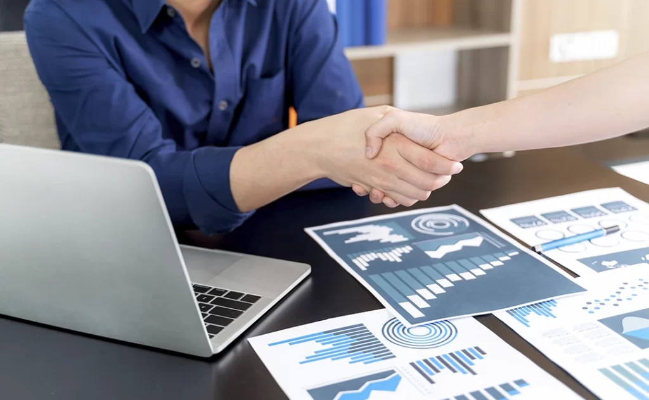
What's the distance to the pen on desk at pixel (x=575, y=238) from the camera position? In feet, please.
about 4.3 feet
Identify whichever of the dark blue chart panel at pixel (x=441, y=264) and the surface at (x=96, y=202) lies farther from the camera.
the dark blue chart panel at pixel (x=441, y=264)
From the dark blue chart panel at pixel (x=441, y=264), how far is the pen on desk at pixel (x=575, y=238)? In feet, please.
about 0.6 feet
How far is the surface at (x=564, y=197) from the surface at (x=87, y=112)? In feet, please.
about 2.4 feet
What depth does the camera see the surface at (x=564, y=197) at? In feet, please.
about 4.9 feet
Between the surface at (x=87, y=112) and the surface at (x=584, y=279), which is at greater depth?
the surface at (x=87, y=112)
